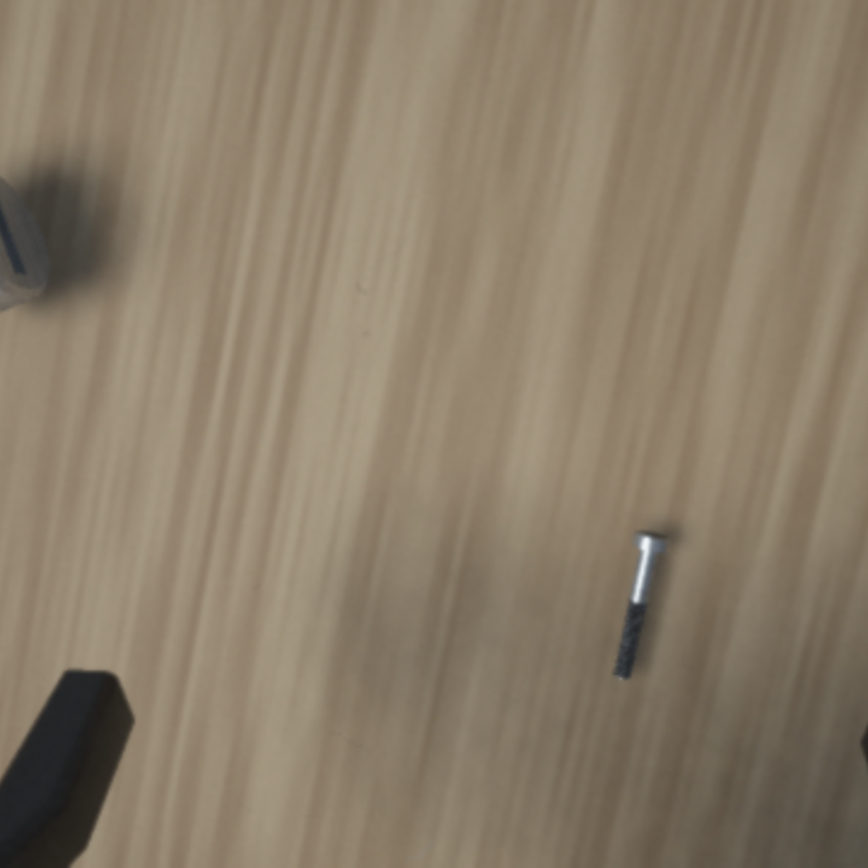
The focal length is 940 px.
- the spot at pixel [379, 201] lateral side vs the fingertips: left
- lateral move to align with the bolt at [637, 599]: right: 2.0 cm
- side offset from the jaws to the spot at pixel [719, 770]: right: 3.4 cm
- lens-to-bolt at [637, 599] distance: 14.3 cm
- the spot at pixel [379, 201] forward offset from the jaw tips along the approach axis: 7.0 cm
